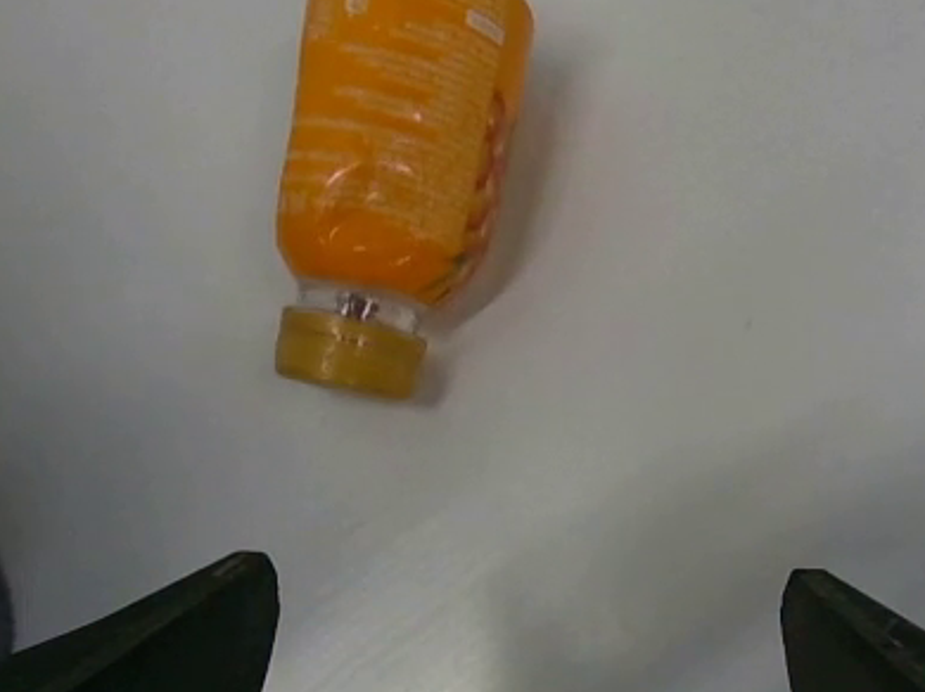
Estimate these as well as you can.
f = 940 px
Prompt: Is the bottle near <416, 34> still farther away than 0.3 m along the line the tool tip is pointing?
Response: Nope.

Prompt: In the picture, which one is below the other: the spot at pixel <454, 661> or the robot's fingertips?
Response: The spot at pixel <454, 661>.

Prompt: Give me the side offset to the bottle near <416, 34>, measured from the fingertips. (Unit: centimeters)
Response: 3.2 to the left

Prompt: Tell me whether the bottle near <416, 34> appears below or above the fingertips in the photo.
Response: Above.

